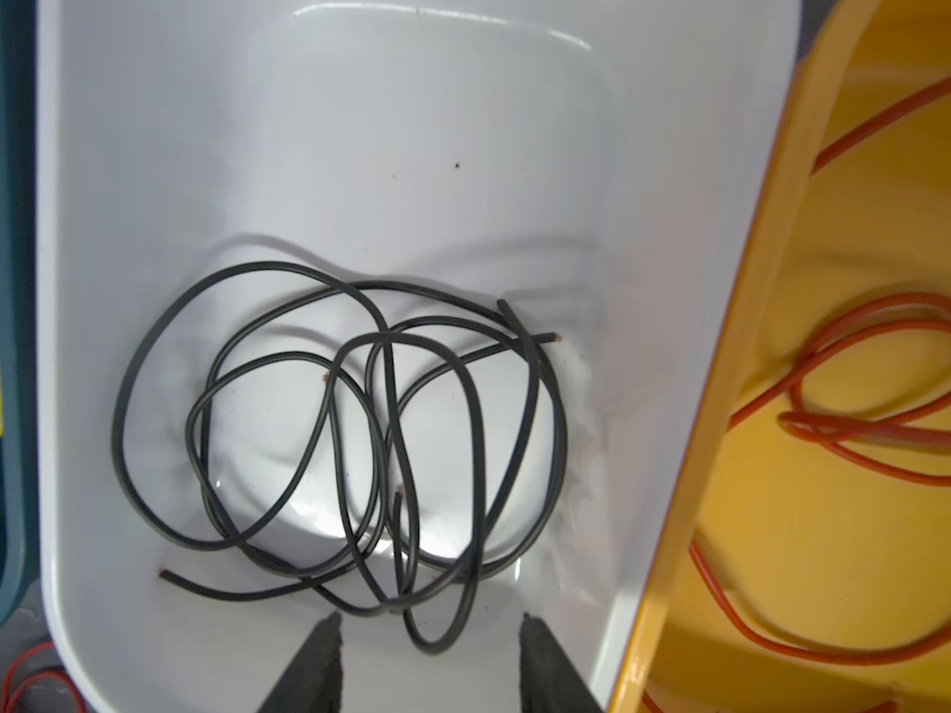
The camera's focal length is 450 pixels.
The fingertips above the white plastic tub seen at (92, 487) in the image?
No

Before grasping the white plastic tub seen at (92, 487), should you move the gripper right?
No

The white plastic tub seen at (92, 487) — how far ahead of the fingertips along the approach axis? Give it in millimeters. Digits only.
51

